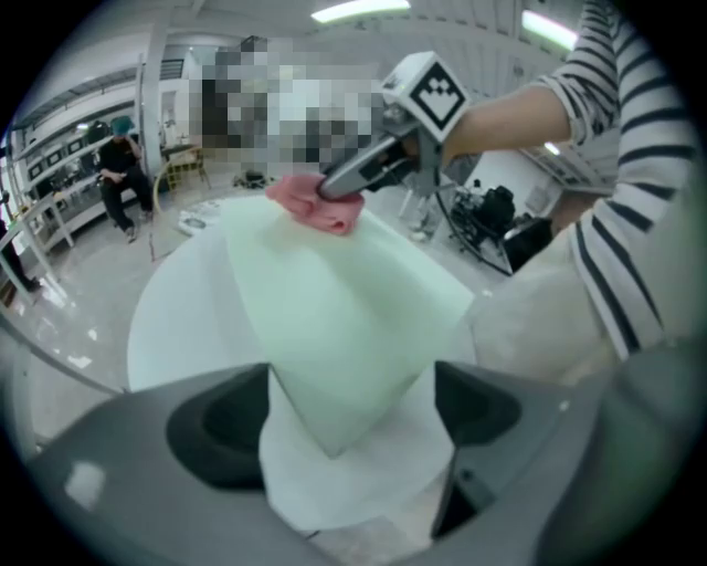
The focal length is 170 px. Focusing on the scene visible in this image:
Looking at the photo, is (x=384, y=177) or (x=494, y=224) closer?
(x=384, y=177)

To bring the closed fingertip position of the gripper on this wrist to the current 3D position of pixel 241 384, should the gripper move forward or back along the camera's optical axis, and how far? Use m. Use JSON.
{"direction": "back", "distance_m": 0.057}

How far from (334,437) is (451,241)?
2.88 metres

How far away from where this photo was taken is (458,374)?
61mm

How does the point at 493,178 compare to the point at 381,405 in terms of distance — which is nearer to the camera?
the point at 381,405

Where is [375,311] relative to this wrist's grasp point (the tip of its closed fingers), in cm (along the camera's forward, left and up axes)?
(0.6, -0.6, 3.4)

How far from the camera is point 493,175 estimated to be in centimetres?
292.6

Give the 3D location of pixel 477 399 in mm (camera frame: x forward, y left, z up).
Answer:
(46, -45, -43)

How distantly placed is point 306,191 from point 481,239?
315.2 cm

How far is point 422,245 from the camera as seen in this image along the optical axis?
2010 millimetres

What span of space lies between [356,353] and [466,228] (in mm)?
3167

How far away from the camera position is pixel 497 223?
2126mm

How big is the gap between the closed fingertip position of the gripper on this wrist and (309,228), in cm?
16.0

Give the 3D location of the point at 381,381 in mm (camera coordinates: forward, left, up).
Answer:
(92, -16, -60)

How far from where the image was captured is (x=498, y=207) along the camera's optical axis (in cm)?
200.3

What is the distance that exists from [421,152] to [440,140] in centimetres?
2.3

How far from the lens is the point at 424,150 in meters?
0.13

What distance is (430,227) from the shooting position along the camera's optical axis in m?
1.99

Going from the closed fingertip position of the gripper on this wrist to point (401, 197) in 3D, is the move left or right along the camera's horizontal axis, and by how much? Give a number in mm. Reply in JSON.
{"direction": "right", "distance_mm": 1016}

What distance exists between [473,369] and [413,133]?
0.608 feet

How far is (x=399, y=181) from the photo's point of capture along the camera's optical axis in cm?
19.3

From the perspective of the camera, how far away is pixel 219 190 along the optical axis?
1760 mm

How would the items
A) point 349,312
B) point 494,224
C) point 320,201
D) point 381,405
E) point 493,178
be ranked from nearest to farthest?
point 381,405
point 349,312
point 320,201
point 494,224
point 493,178

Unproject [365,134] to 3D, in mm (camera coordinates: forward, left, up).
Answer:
(161, -12, 180)

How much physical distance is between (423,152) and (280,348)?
0.692 feet

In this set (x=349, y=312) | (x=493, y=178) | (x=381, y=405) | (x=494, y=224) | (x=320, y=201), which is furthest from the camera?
(x=493, y=178)

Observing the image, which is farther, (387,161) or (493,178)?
(493,178)
